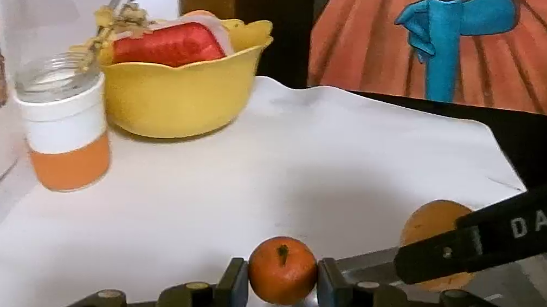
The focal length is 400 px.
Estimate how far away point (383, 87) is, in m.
0.773
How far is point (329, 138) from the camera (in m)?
0.428
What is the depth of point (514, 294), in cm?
23.4
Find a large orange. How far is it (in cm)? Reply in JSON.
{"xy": [282, 266], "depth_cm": 15.4}
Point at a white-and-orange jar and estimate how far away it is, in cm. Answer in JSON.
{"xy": [59, 90], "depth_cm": 28.1}
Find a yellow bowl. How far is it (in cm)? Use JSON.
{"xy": [198, 97], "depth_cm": 35.8}
